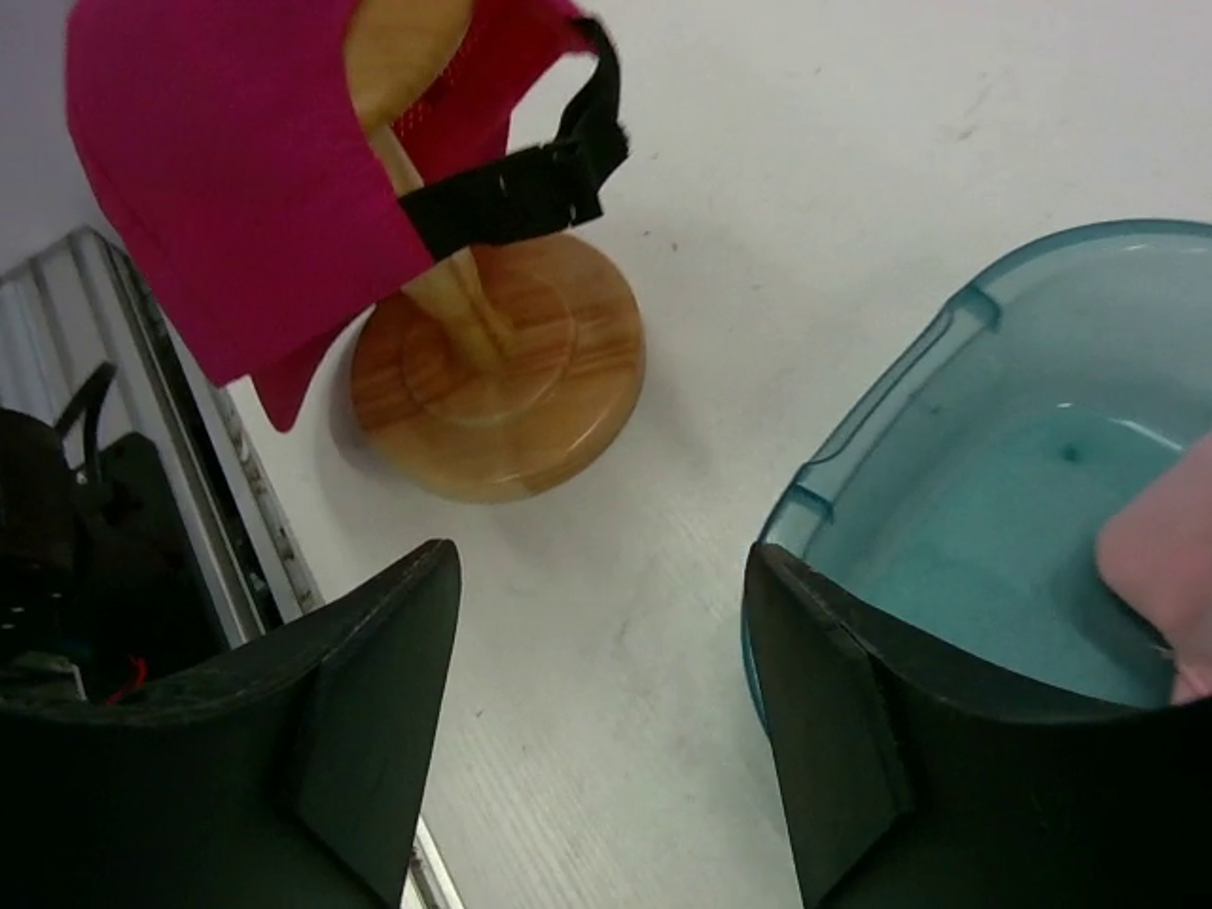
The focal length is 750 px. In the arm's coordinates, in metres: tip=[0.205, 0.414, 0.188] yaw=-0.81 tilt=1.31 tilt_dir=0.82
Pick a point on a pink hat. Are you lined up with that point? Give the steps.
Pink hat: pixel (237, 178)
Where the gripper would land if it went straight down: (688, 678)
Gap right in the image ~ -0.088 m
Gap up in the image ~ 0.099 m
Image right, in the arm's axes = (cos(yaw), sin(yaw)) = (cos(-0.81), sin(-0.81)) = (0.689, -0.724)
Image up, in the arm's axes = (-sin(yaw), cos(yaw)) = (0.724, 0.689)
Move = gap right * image right + gap up * image up = -0.088 * (0.689, -0.724) + 0.099 * (0.724, 0.689) = (0.011, 0.132) m
Target = tip + move = (0.205, 0.414) + (0.011, 0.132) = (0.216, 0.546) m
Distance to move = sqrt(0.011**2 + 0.132**2) = 0.132 m
Lined up (within 0.02 m)? 0.132 >= 0.02, so no
